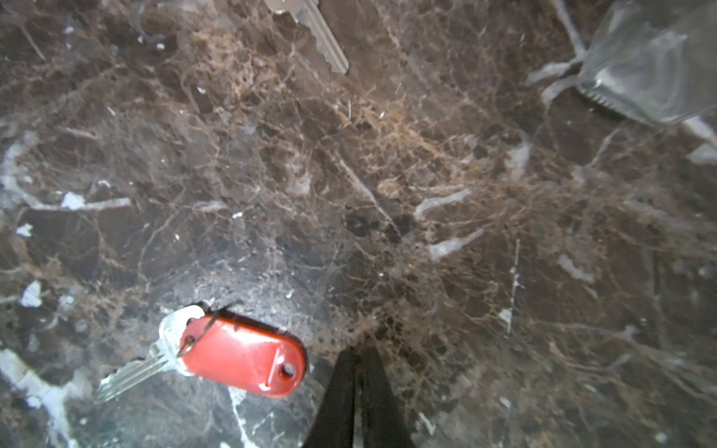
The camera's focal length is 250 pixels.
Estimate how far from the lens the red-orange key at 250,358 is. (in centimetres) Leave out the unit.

9.8

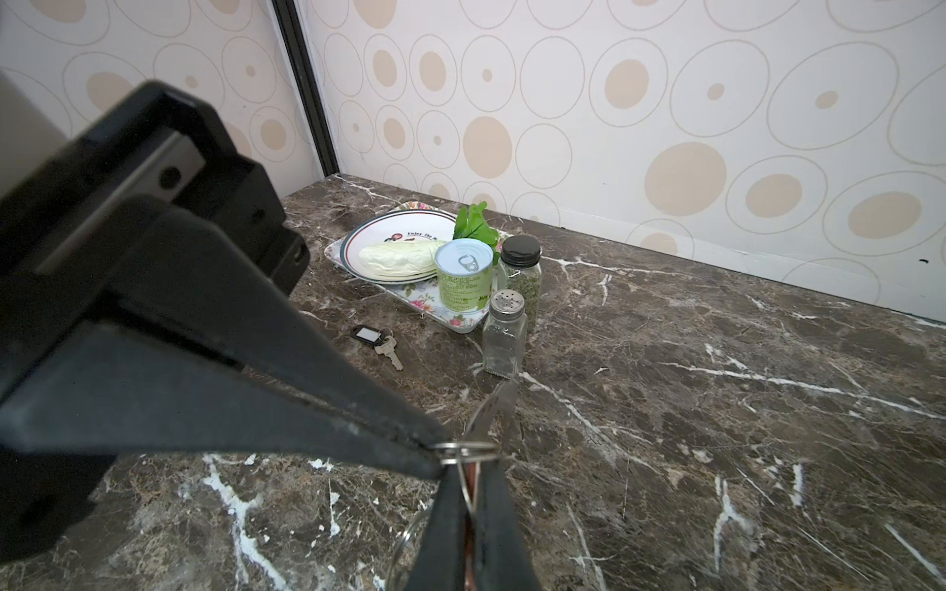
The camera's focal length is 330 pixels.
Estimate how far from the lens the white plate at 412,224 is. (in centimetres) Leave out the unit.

58.3

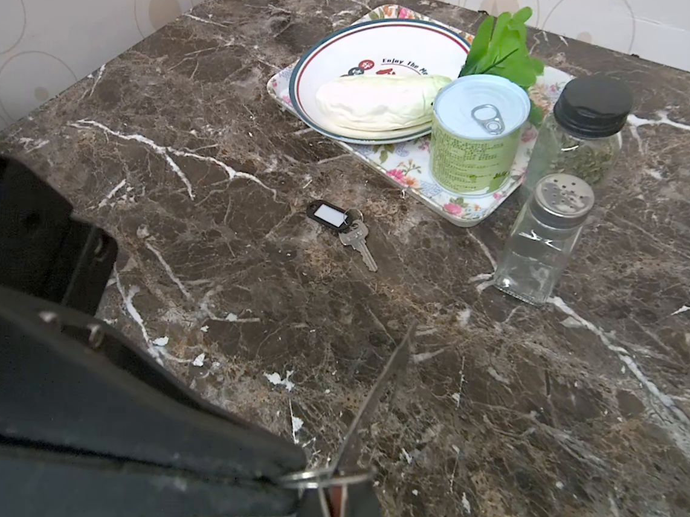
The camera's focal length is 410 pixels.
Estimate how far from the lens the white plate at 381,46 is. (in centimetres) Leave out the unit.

47.8

